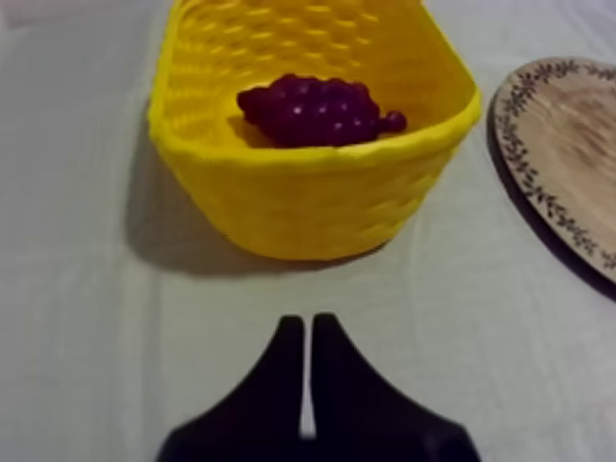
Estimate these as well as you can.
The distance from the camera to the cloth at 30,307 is 30 centimetres.
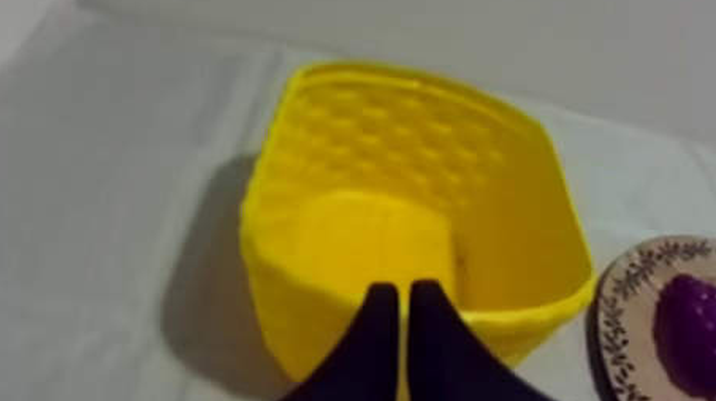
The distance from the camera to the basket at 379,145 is 48 centimetres.
